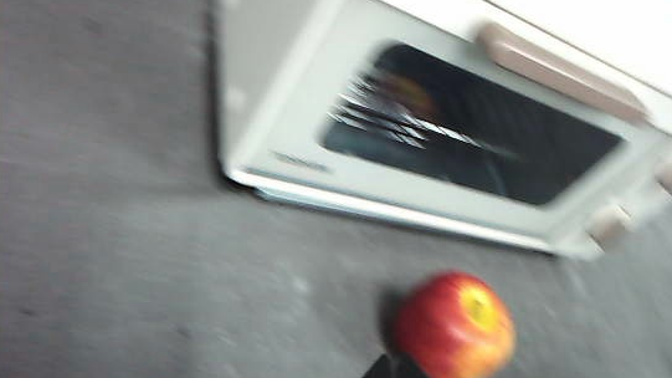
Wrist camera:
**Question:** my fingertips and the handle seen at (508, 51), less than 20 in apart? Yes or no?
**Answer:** Yes

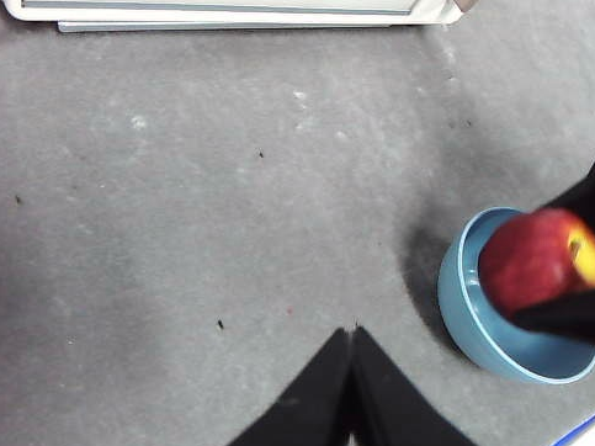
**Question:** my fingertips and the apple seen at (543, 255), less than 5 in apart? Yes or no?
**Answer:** No

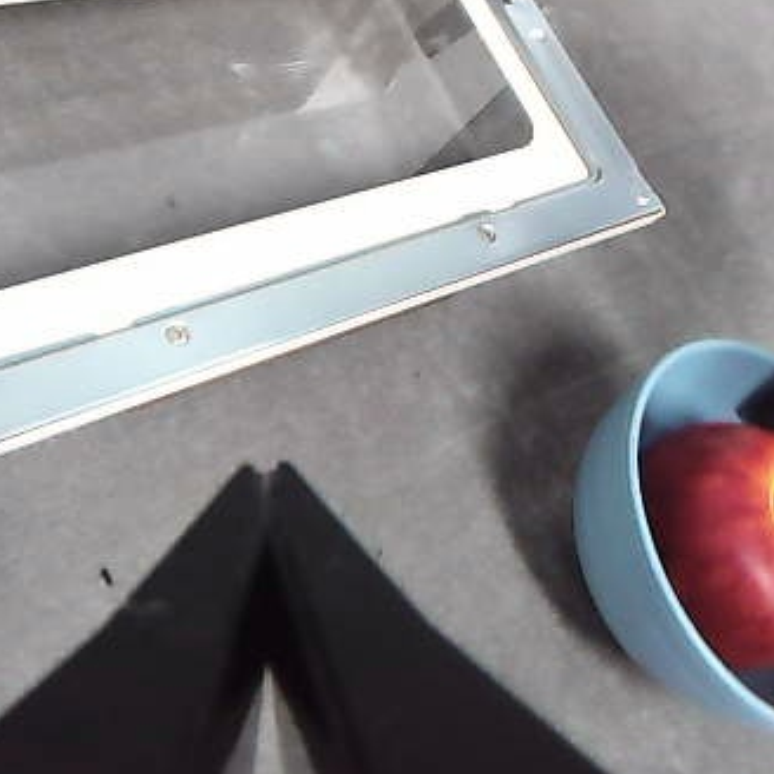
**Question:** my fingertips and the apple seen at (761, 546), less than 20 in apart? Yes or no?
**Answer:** Yes

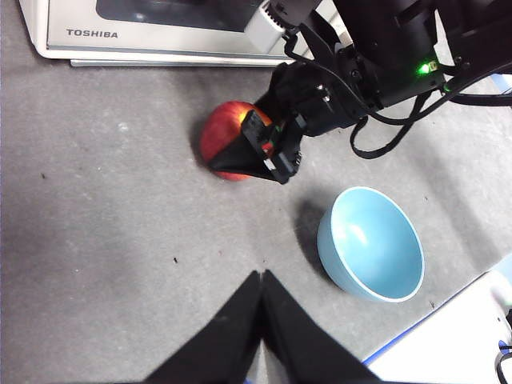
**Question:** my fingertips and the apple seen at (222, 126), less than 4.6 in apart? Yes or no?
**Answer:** No

